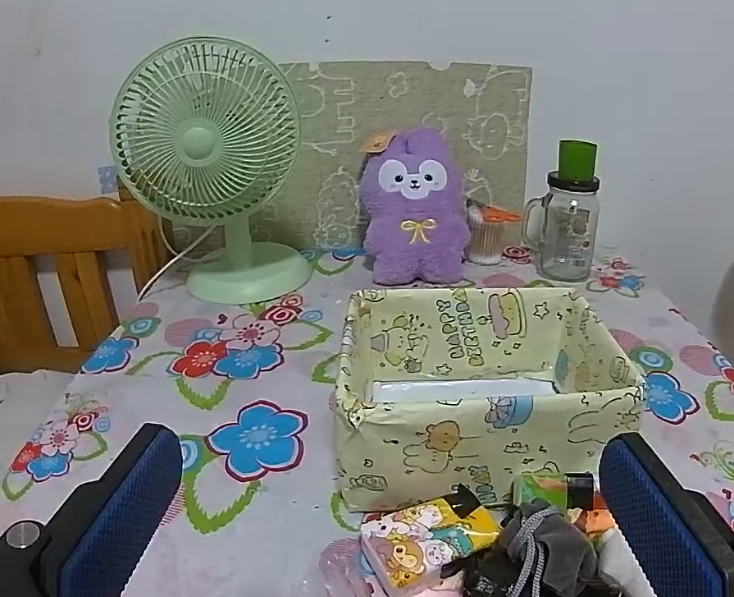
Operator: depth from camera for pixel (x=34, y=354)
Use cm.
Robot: About 84.0 cm.
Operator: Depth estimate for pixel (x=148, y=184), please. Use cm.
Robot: About 51.6 cm.
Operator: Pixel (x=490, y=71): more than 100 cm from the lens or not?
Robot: No.
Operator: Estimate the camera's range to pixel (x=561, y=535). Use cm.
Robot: About 22.4 cm.
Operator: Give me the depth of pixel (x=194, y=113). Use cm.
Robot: About 47.1 cm.
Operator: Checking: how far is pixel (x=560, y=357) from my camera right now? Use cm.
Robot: About 41.5 cm.
